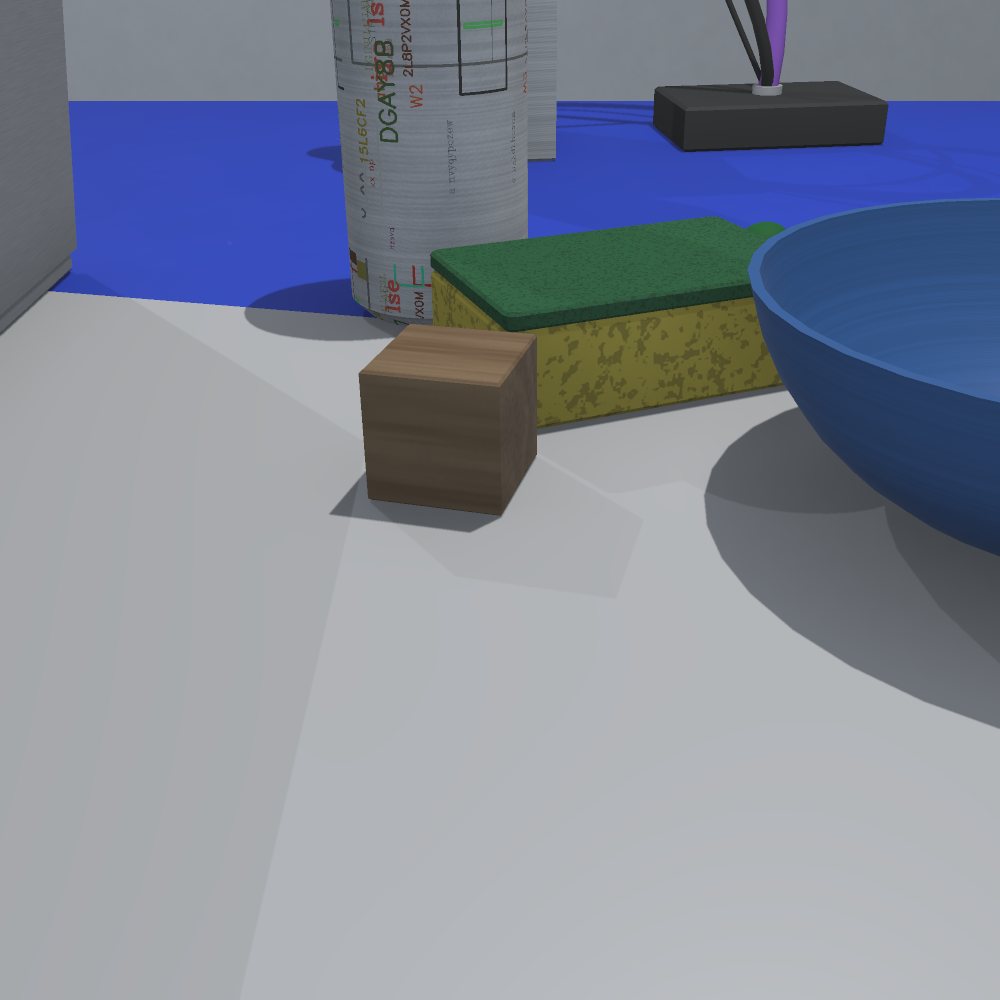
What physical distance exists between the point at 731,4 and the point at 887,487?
1.846 feet

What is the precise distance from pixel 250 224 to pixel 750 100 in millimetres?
338

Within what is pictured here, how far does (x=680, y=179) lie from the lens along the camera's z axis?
0.662 m

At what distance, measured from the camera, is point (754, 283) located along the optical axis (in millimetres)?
293

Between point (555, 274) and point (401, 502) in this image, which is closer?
point (401, 502)

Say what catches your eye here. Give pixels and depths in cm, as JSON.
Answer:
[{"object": "sponge", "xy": [617, 313], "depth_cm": 35.2}]

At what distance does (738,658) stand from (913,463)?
0.057 metres

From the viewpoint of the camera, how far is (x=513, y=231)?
1.433 feet

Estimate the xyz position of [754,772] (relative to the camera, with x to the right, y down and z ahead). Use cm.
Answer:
(4.9, 5.2, 22.2)

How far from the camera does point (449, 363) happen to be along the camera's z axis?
12.09 inches

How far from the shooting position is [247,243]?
21.92 inches

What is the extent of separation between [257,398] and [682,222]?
0.167 metres

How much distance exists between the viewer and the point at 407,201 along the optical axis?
16.40 inches

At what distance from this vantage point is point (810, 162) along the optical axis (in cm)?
69.6

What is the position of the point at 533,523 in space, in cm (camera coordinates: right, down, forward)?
(0.9, 0.6, 30.9)

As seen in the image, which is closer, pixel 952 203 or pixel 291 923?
pixel 291 923

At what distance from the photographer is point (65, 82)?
484mm

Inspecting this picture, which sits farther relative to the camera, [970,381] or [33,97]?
[33,97]
